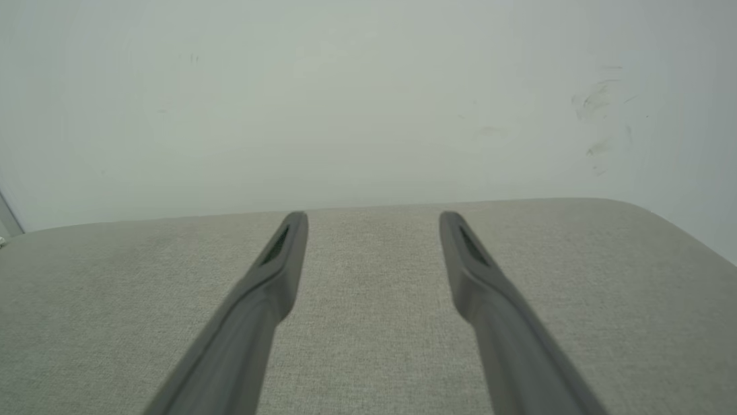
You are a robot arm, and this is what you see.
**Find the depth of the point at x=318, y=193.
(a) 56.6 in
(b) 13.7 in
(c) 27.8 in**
c

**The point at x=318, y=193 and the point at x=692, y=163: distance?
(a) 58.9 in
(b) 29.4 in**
b

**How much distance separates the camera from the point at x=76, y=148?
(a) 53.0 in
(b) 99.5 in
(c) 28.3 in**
c

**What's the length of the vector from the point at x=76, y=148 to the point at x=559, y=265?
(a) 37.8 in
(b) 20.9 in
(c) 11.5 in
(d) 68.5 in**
a

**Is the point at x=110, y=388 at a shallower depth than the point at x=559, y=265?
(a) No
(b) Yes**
b

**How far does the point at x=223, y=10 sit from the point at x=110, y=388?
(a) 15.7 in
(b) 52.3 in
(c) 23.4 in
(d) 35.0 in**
c

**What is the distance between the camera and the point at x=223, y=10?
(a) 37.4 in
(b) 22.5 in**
b

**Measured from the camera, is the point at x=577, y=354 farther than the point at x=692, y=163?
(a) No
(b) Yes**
a

